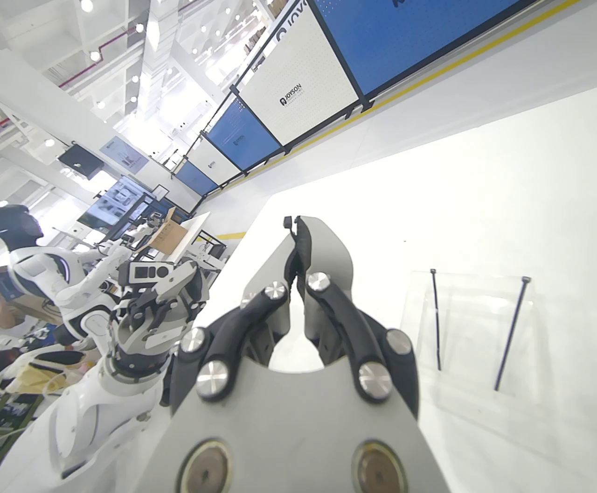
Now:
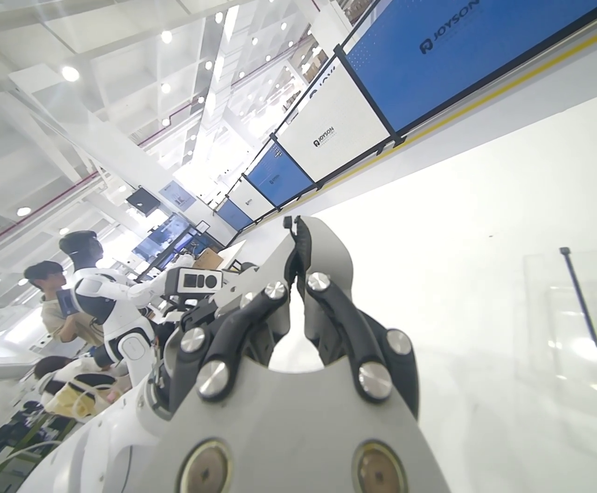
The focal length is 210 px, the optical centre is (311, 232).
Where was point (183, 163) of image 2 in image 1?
[127, 113]
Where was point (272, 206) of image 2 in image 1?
[238, 170]
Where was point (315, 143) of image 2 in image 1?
[282, 101]
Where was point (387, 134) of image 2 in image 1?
[355, 97]
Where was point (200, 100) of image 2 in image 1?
[139, 28]
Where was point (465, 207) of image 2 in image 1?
[391, 209]
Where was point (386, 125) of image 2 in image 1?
[355, 86]
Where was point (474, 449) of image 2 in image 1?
hidden
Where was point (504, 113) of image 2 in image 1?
[465, 86]
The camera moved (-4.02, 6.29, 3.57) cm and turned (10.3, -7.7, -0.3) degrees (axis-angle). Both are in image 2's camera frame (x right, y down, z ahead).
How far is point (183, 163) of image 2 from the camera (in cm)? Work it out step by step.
In image 1: (127, 113)
Lens distortion: small
Corrected for the turn = (127, 113) rotated by (-10.3, 7.7, 0.3) degrees = (183, 166)
Disparity in y = 166 - 163 = 3 px, too small to triangulate
Depth by eye: about 514.3 cm
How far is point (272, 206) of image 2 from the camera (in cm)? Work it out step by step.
In image 1: (238, 170)
Lens distortion: small
Corrected for the turn = (238, 170) rotated by (-10.3, 7.7, 0.3) degrees = (271, 211)
Disparity in y = 211 - 206 = 5 px, too small to triangulate
Depth by eye: about 400.6 cm
